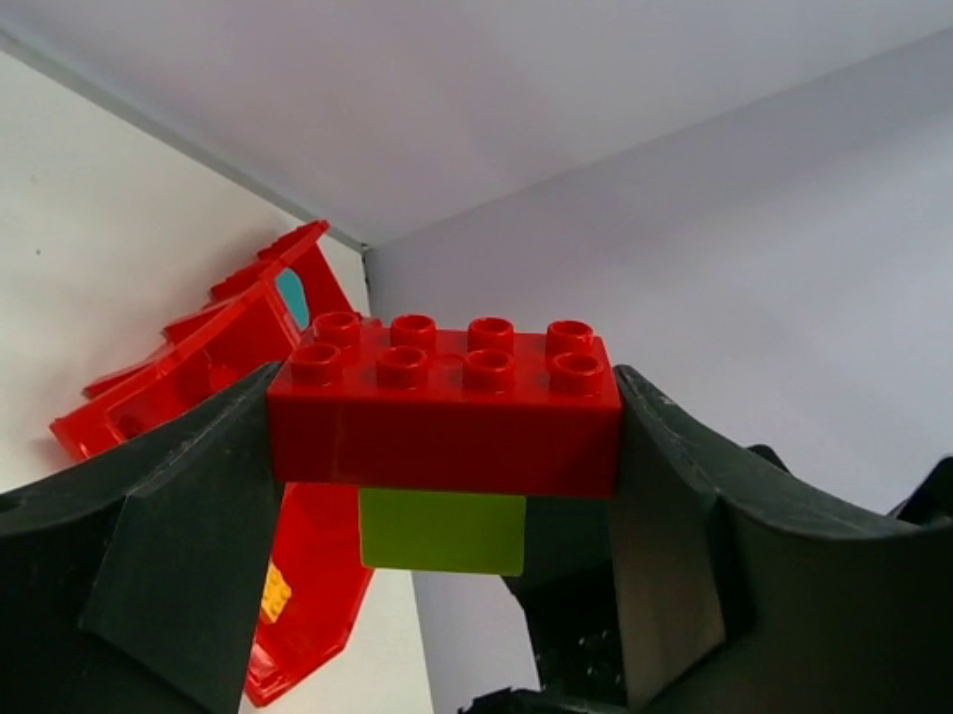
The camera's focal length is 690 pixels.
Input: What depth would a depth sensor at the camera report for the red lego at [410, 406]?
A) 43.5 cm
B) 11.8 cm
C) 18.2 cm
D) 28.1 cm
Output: B
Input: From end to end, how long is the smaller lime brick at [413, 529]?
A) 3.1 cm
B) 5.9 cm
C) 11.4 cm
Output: A
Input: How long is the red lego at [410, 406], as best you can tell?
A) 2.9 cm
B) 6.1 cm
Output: B
